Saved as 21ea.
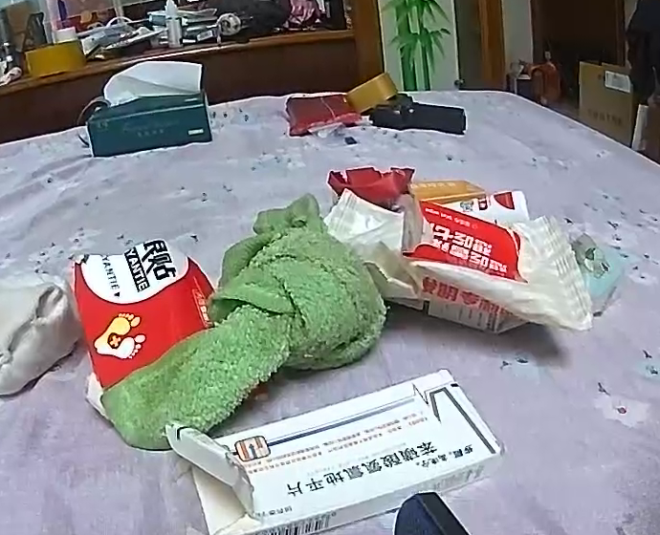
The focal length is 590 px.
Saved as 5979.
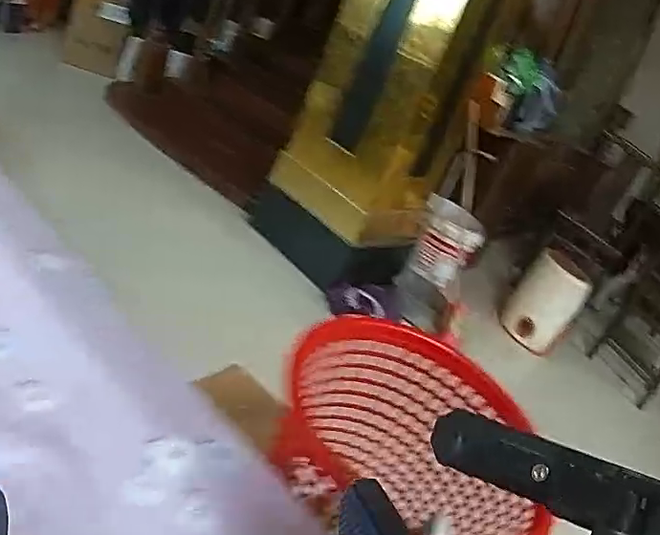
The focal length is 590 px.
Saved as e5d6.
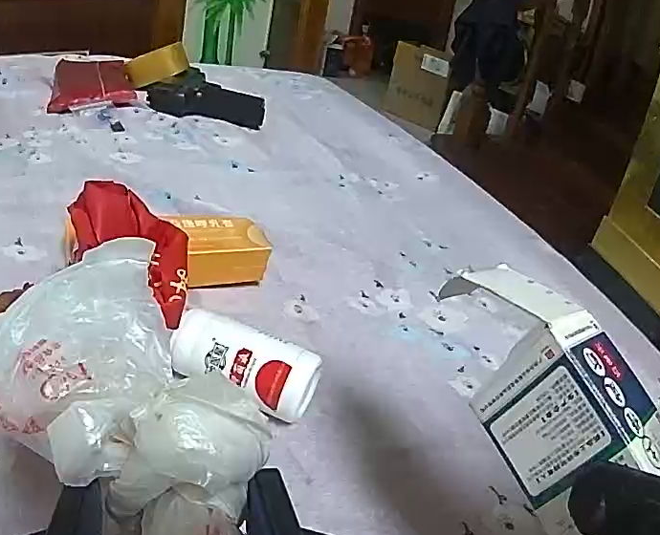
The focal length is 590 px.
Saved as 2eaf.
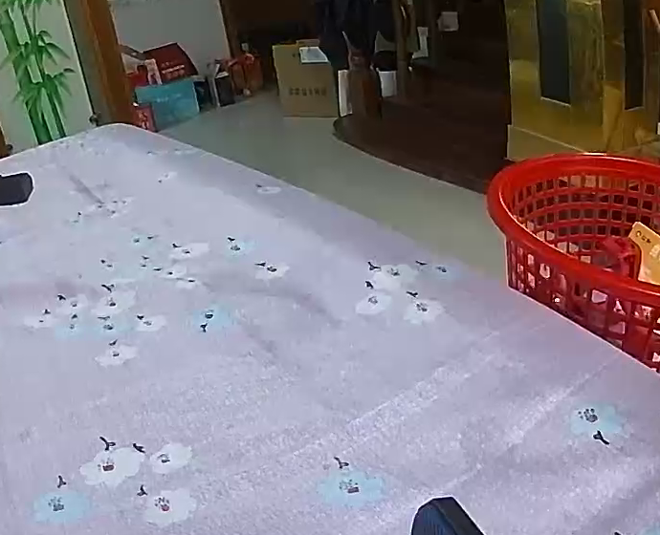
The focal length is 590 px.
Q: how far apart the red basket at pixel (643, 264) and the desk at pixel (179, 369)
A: 31.6 cm.
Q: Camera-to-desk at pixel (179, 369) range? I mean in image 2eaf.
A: 27.5 cm.
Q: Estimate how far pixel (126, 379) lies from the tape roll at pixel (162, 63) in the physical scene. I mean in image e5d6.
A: 56.1 cm.
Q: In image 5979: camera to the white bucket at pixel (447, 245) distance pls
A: 234.8 cm.
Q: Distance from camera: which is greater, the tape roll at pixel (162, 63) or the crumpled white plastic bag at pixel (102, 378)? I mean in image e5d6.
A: The tape roll.
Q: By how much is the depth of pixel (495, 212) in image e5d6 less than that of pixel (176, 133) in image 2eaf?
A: 333.9 cm.
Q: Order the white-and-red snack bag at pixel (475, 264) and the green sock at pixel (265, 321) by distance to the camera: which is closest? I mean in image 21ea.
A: The green sock.
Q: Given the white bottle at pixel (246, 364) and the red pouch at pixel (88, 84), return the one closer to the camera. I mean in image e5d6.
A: The white bottle.
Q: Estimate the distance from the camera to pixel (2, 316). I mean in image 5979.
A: 31.4 cm.
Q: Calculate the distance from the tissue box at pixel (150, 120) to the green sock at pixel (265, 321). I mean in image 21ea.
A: 50.4 cm.
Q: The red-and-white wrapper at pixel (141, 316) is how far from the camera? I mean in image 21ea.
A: 25.2 cm.
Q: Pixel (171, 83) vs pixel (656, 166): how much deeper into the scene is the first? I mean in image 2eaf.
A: 373.0 cm.
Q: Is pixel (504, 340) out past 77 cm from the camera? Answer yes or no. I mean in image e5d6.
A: No.
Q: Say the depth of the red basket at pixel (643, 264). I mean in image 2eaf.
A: 37.2 cm.
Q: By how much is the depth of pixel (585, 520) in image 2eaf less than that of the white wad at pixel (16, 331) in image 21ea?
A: 7.0 cm.
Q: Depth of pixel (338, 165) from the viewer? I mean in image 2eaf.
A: 289.6 cm.
